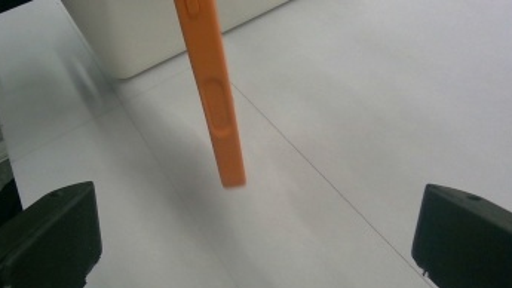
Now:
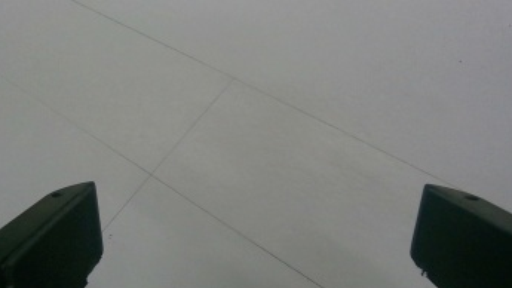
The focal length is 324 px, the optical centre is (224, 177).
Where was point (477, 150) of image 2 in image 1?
out of view
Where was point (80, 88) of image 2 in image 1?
[285, 282]
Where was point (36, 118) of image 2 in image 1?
out of view
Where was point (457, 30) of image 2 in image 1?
out of view
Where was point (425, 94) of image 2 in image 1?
out of view
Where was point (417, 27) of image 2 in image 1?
out of view
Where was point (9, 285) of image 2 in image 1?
on the gripper
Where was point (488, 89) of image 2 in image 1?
out of view
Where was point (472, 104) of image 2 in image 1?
out of view
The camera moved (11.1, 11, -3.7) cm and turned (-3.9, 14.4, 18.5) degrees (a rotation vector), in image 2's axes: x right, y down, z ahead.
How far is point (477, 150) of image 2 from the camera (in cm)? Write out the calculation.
In image 1: out of view, so can't triangulate
Depth ≈ 19.8 cm
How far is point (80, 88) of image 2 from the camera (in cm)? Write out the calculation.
In image 1: (285, 282)
Lens distortion: small
With the camera's turn undone = (285, 282) rotated by (3.9, -14.4, -18.5) degrees = (229, 245)
Parallax in y = 245 − 88 = 157 px
Pixels from centre = 245 − 177 = 68 px
Depth = (focal length × move down − pixels from centre × move ahead) ÷ parallax = (324 × 11 − 68 × (-3.7)) ÷ 157 = (3564 − (-251.6)) ÷ 157 = 3815.6 ÷ 157 = 24.3 cm
